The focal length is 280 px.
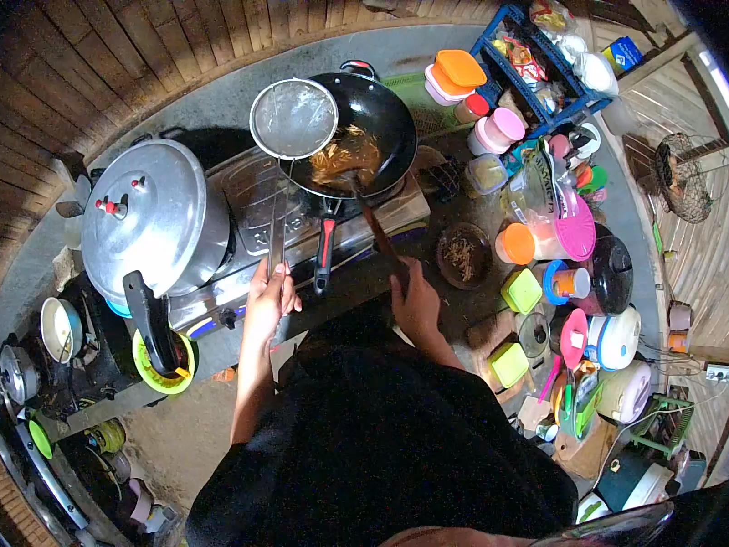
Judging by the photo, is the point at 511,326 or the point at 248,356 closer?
the point at 248,356

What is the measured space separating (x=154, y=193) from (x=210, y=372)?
22.16 inches

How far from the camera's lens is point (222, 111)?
22.30 inches

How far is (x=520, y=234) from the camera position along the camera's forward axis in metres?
0.749

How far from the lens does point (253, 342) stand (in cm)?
33.3

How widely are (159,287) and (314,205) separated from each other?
1.254 ft

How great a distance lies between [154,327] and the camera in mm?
345

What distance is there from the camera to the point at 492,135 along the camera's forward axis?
71.0 cm

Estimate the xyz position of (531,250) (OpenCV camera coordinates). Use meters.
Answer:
(0.518, -0.075, 0.755)

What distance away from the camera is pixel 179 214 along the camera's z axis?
1.157 ft

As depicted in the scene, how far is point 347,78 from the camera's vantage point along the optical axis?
59.7 cm

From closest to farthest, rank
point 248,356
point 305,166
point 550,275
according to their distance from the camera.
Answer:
point 248,356
point 305,166
point 550,275

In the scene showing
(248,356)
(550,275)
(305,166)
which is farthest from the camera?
(550,275)

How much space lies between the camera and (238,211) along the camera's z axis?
0.591 meters

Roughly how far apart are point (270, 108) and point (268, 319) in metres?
0.342

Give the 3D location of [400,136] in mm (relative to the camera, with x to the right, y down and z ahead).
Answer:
(92, -334, 618)

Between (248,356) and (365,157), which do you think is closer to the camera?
(248,356)

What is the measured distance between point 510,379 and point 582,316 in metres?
0.373

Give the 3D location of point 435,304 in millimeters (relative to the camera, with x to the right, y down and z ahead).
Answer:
(114, 50, 439)

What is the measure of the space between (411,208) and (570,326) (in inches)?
27.11

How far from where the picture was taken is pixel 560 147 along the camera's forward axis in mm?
613

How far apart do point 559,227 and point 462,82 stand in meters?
0.523

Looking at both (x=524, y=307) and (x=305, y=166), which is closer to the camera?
(x=305, y=166)
